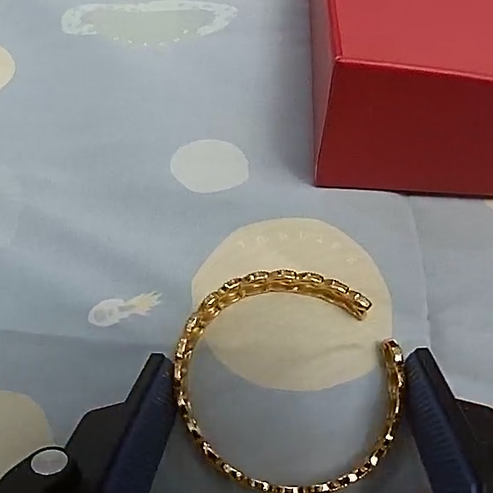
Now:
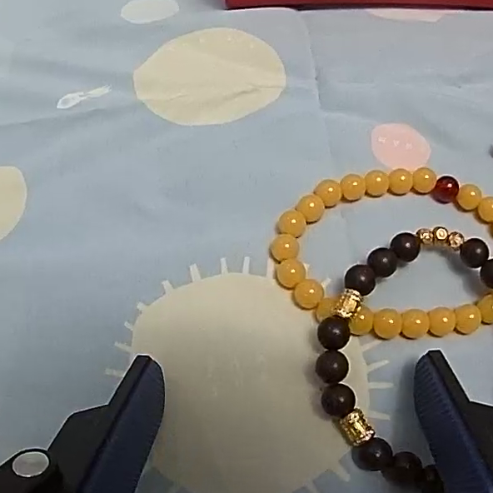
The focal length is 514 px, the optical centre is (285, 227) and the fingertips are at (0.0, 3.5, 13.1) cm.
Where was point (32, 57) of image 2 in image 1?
[47, 217]
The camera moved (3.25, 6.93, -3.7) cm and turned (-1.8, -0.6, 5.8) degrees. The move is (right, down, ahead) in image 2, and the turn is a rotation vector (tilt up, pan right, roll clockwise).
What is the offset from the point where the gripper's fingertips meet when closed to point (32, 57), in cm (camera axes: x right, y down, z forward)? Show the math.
In image 1: (47, 217)
Lens distortion: too large to triangulate
Estimated depth ≈ 18.5 cm
Right of the camera ≈ -10.5 cm
Down from the camera ≈ -7.0 cm
From the fingertips = (right, down, depth) − fingertips = (-10.5, -7.0, 18.5) − (0.0, 3.5, 13.1) = (-10.5, -10.5, 5.4) cm
Is that point where the fingertips would close? no
